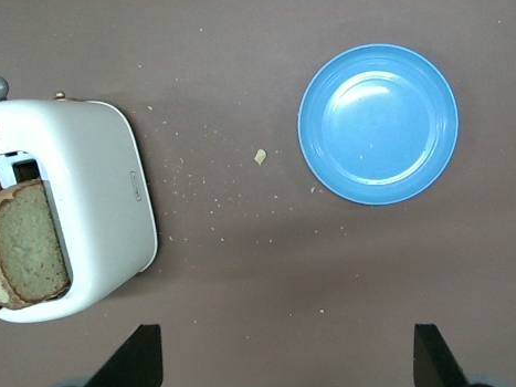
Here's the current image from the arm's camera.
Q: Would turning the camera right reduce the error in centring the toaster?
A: no
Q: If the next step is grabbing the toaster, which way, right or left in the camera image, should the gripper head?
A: left
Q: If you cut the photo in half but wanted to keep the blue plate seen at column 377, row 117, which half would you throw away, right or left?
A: left
